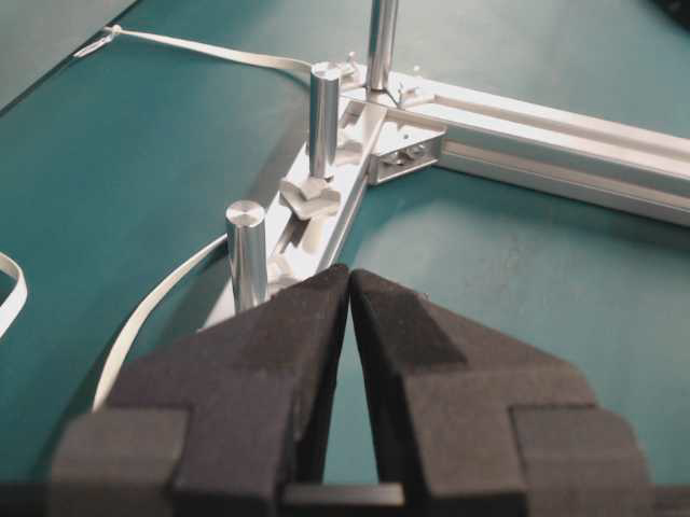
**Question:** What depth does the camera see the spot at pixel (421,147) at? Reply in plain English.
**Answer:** The spot at pixel (421,147) appears at a camera distance of 0.328 m.

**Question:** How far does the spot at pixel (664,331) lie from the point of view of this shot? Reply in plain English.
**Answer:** From where the picture was taken, the spot at pixel (664,331) is about 0.287 m away.

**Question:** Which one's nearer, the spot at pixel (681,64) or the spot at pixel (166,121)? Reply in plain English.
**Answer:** Comparing the spot at pixel (681,64) and the spot at pixel (166,121), the smaller distance from the camera belongs to the spot at pixel (166,121).

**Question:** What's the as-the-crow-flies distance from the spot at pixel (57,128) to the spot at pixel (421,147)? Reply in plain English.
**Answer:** The vector from the spot at pixel (57,128) to the spot at pixel (421,147) has a length of 0.184 m.

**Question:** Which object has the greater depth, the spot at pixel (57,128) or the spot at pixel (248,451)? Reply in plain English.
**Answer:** Measured from the camera, the farther of the spot at pixel (57,128) and the spot at pixel (248,451) is the spot at pixel (57,128).

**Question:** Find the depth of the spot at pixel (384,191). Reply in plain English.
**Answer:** The image puts the spot at pixel (384,191) at a depth of 0.333 m.

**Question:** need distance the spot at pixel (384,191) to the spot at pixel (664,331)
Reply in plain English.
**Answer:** A string stretched from the spot at pixel (384,191) to the spot at pixel (664,331) would measure 0.138 m.

